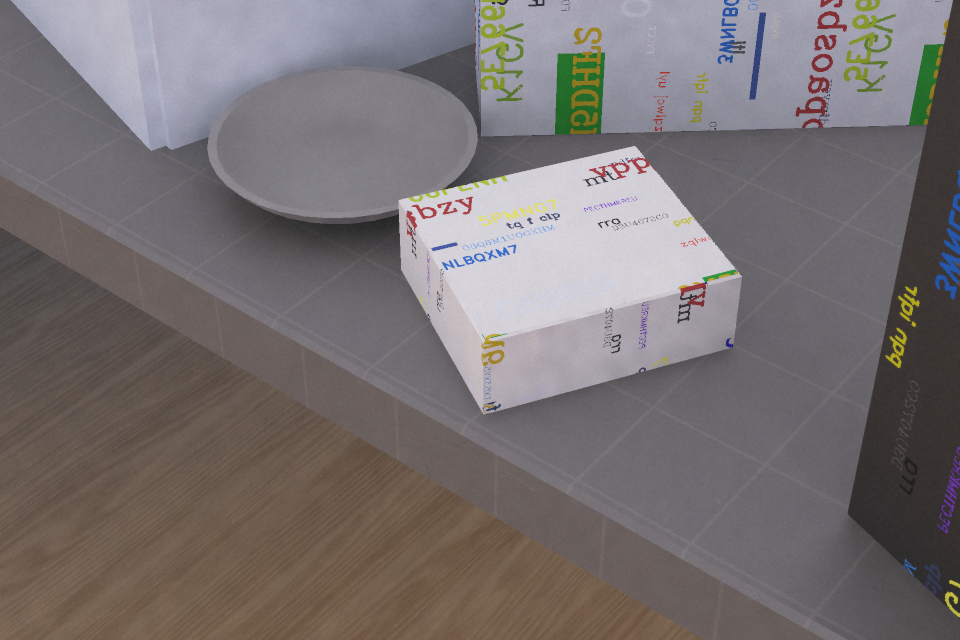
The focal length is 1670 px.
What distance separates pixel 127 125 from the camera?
1.953 feet

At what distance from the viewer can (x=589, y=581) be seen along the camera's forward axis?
123.1 cm

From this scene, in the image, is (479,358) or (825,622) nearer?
(825,622)

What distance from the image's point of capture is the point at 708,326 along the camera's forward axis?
0.492 meters

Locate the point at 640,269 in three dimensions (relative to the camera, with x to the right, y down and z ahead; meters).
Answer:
(0.047, -0.015, 0.486)

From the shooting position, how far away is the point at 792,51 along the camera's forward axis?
1.875 feet

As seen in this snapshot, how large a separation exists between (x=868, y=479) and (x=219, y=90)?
27.1cm

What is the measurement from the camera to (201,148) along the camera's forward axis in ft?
1.917

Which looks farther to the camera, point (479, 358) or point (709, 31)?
point (709, 31)

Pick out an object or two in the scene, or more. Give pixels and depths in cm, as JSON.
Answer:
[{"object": "box", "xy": [566, 277], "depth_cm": 48.3}]

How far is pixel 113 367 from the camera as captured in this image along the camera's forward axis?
55.61 inches

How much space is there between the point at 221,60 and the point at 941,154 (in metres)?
0.287

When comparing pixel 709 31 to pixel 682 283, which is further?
pixel 709 31

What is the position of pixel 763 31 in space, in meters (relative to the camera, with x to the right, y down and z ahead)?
(0.096, -0.098, 0.566)

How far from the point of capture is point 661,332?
1.595 ft

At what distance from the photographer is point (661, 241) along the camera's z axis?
19.52 inches

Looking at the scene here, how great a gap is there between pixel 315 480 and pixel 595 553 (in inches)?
33.97

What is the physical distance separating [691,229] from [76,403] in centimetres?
96.9
